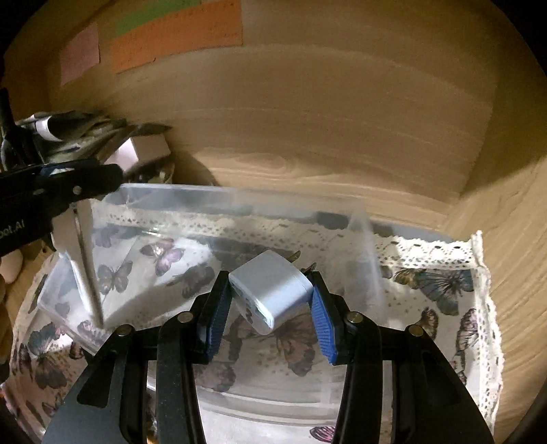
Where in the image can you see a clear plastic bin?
(239, 202)

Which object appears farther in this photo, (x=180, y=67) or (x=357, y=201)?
(x=180, y=67)

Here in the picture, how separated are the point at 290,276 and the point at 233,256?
0.122 meters

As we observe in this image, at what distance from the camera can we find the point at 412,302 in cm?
16.9

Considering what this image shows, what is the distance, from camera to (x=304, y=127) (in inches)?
8.65

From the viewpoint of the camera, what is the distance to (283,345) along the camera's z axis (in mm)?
152

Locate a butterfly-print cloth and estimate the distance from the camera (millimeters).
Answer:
(441, 283), 173 millimeters

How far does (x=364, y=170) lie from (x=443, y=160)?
0.382 feet

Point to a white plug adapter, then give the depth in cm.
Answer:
(270,294), 9.6 cm

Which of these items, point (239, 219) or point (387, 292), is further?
point (239, 219)

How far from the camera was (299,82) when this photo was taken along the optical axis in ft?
0.603

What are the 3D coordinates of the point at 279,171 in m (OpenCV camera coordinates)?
(0.014, -0.071, 0.268)

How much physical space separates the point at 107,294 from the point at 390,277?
0.307 m

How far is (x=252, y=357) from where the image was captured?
144mm

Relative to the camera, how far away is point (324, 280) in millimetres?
191

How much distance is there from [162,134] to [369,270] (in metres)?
0.298

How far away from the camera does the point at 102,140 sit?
0.658 ft

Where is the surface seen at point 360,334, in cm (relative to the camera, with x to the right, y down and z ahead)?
(3.4, 4.1, 6.6)

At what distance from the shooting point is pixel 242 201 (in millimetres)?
193

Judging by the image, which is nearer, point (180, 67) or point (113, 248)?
point (180, 67)
